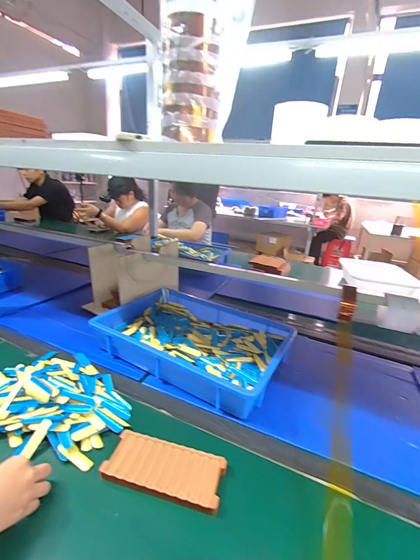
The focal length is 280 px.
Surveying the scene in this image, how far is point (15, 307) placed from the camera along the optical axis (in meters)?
0.842

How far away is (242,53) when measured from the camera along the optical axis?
1.576 ft

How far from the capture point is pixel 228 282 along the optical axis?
125.3 centimetres

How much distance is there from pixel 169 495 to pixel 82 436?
0.173 m

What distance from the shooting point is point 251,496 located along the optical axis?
39.3 cm

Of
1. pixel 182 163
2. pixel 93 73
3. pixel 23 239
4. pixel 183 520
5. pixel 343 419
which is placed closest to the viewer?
pixel 183 520

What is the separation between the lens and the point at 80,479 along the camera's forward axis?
1.310ft

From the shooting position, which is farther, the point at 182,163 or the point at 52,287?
the point at 52,287

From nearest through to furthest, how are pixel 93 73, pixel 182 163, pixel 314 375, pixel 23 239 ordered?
1. pixel 182 163
2. pixel 314 375
3. pixel 23 239
4. pixel 93 73

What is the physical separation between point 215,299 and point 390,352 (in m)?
0.580

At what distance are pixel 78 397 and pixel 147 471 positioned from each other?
0.192m

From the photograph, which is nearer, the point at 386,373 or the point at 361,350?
the point at 386,373

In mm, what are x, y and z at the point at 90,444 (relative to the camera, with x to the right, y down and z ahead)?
(-194, 266, 451)

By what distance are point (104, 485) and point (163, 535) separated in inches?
4.19

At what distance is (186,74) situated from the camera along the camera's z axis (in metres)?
0.437

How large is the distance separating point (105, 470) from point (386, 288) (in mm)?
1203

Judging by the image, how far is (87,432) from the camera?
46.0cm

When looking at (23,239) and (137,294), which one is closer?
(137,294)

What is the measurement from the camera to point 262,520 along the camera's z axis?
1.198ft

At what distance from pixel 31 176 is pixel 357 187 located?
89.86 inches

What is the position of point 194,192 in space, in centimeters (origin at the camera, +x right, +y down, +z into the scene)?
(-10.2, -59.7, 189.9)

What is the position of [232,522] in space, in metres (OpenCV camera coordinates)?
(0.030, 0.316, 0.363)

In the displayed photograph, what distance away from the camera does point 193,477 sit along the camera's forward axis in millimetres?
403
